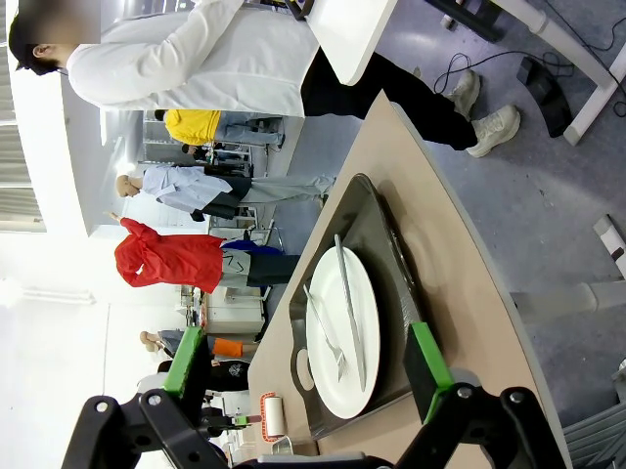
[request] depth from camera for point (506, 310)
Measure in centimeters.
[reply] About 26.3 centimeters.
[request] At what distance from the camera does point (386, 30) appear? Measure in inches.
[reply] Looks like 80.2 inches.
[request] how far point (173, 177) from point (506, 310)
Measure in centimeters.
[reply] Best guess: 263.2 centimeters.
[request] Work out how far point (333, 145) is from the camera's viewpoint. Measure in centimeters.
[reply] The camera is 277.1 centimeters from point (333, 145).
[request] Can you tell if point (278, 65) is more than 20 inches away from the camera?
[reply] yes
